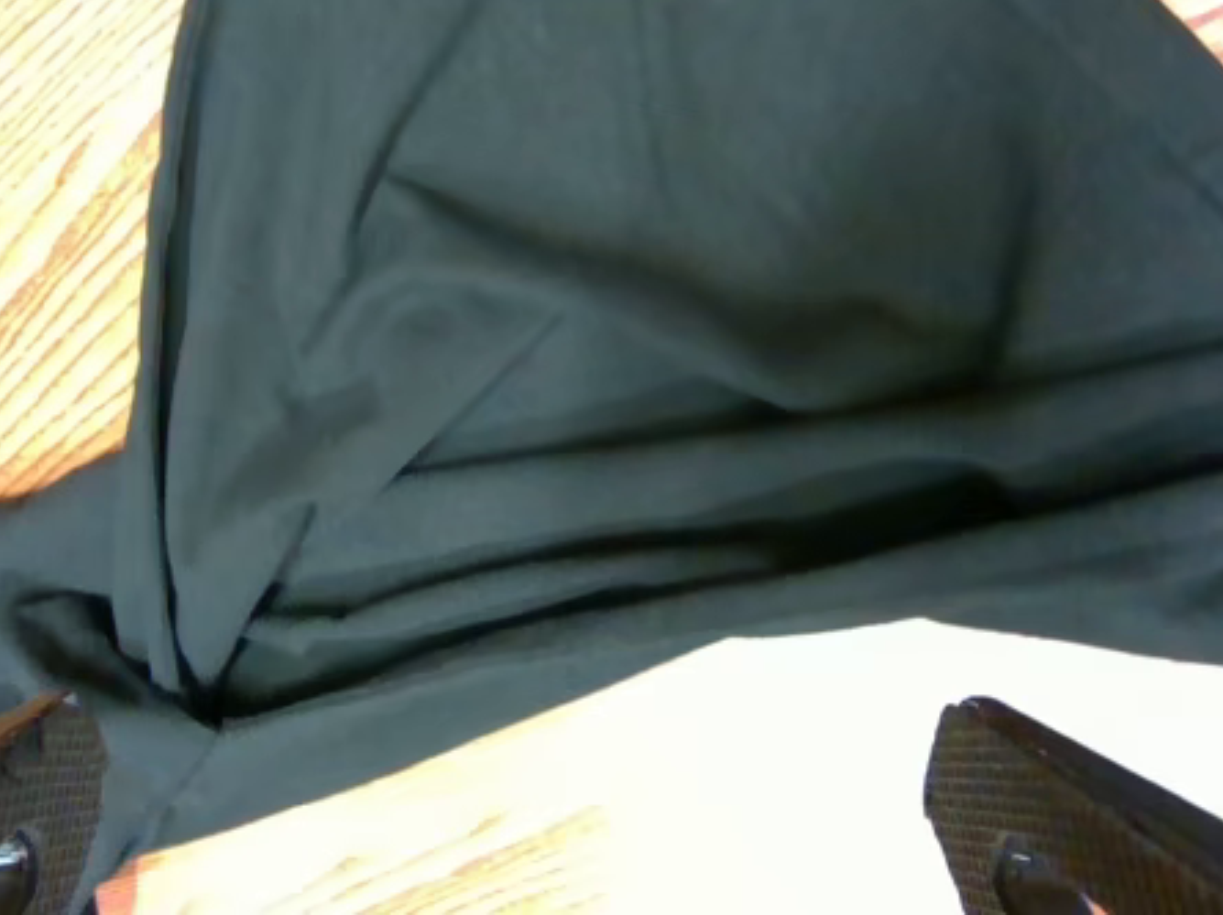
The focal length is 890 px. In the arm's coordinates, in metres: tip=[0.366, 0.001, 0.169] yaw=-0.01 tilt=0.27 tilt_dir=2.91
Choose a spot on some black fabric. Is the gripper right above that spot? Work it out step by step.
Black fabric: at (762, 287)
Going straight down, the gripper lands at: (677, 333)
Error right in the image ≈ 0.021 m
Error up in the image ≈ 0.012 m
Image right, in the arm's axes = (cos(yaw), sin(yaw)) = (cos(-0.01), sin(-0.01)) = (1.000, -0.010)
Image up, in the arm's axes = (-sin(yaw), cos(yaw)) = (0.010, 1.000)
Move = error right * image right + error up * image up = 0.021 * (1.000, -0.010) + 0.012 * (0.010, 1.000) = (0.021, 0.012) m
Target = tip + move = (0.366, 0.001) + (0.021, 0.012) = (0.387, 0.013) m
Length of the move = sqrt(0.021^2 + 0.012^2) = 0.024 m
Lined up (within 0.02 m)? 0.024 >= 0.02, so no
